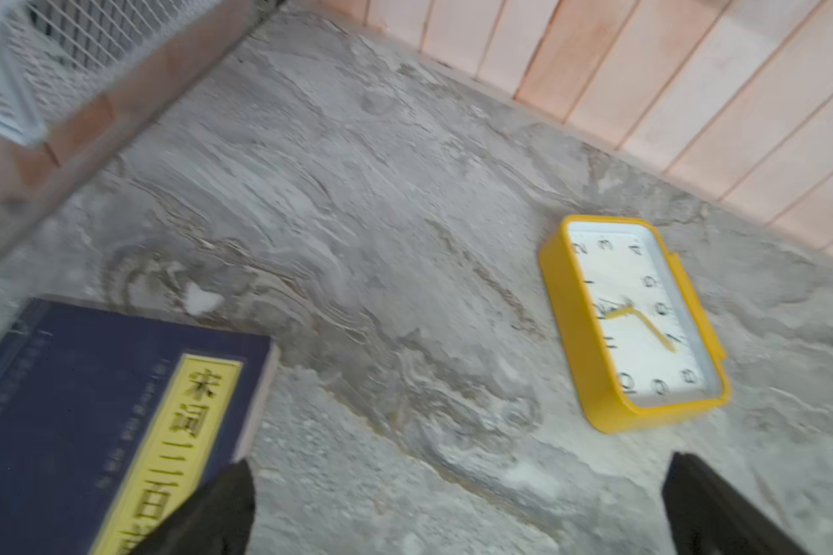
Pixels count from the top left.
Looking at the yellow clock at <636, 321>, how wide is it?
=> 4.4 in.
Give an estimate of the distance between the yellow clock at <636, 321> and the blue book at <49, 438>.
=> 13.4 in.
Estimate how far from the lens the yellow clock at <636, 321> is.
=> 12.6 in.
